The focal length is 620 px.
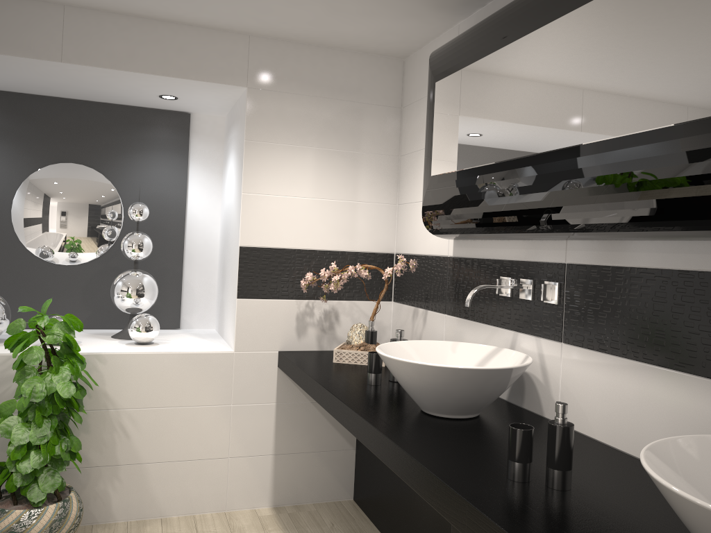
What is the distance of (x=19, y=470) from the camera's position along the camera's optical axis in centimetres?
255

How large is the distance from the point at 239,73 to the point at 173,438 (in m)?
1.93

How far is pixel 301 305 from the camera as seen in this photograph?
3.37 meters

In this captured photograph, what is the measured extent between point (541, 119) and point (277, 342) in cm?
197

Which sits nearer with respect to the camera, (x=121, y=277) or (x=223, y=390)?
(x=223, y=390)

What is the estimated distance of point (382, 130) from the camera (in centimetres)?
352

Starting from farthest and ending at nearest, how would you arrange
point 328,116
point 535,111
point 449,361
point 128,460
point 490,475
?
point 328,116, point 128,460, point 449,361, point 535,111, point 490,475

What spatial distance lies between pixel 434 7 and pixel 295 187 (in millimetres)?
1167

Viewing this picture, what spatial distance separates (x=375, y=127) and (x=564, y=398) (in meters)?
1.93

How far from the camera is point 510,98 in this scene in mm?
2045

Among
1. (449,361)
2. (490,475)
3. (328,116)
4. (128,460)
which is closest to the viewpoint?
(490,475)

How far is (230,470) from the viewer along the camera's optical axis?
128 inches

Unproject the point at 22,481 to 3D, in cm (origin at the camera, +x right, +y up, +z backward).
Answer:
(-140, -99, -258)

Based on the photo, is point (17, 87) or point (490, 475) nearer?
point (490, 475)

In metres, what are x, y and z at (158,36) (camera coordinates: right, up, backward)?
(-0.99, 1.06, -3.10)

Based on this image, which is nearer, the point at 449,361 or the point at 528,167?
the point at 528,167

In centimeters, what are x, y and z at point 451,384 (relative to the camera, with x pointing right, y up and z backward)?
(31, -45, -200)

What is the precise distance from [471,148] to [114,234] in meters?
2.47

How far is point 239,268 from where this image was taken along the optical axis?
3.25 metres

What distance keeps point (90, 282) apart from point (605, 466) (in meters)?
3.12

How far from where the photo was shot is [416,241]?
3.29m

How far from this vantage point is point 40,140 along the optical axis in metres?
3.66

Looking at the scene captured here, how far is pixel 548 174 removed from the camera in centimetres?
186
